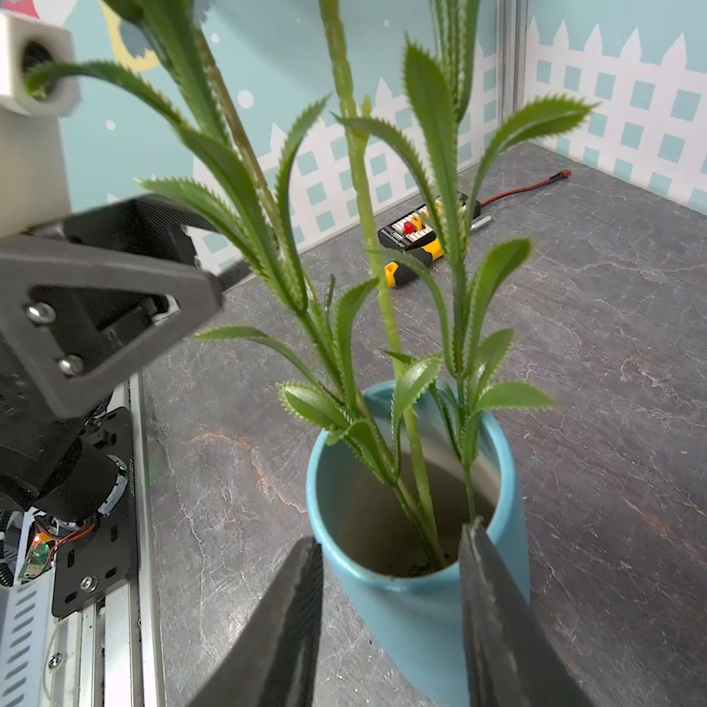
| the blue vase near x=410, y=610 forward separation from the fingertips along the tool axis | 0.011 metres |
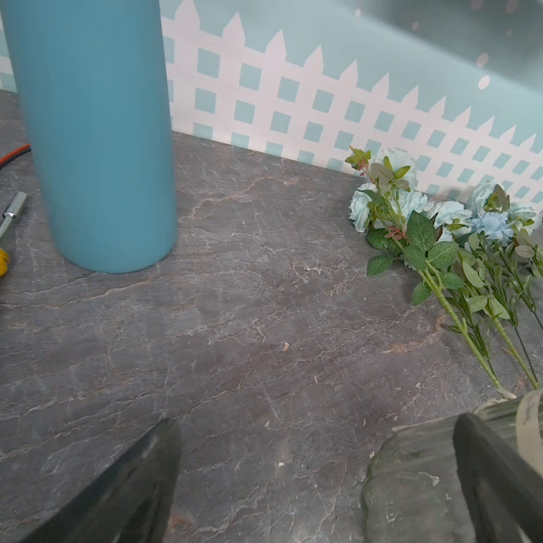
| the blue vase near x=87, y=48 forward separation from the fingertips along the tool axis | 0.131 metres |
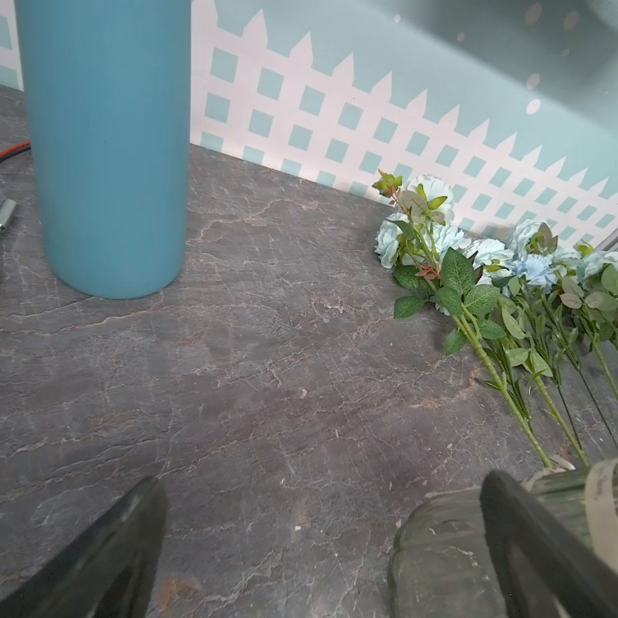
| the blue vase near x=103, y=52 forward separation from the fingertips along the tool axis | 0.132 metres |
